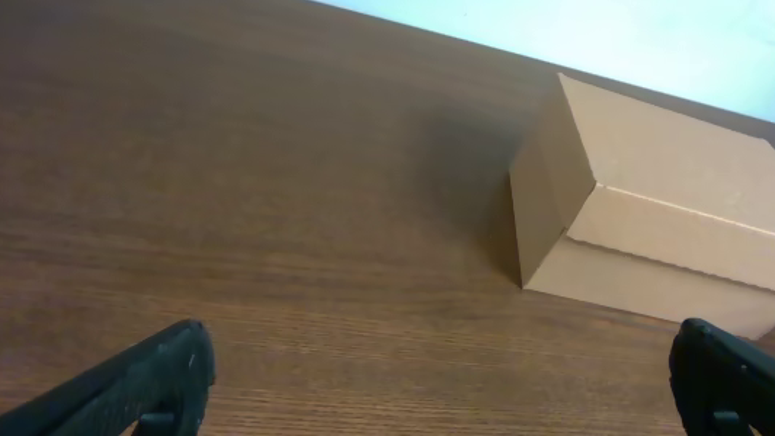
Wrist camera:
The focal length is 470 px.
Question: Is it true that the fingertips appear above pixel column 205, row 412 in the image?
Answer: yes

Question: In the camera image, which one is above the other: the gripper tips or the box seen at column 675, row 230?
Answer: the box seen at column 675, row 230

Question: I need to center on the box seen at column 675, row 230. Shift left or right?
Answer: right

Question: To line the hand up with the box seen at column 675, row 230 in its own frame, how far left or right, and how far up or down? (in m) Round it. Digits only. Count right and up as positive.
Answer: (0.14, -0.08)

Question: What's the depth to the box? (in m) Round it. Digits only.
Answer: 0.28

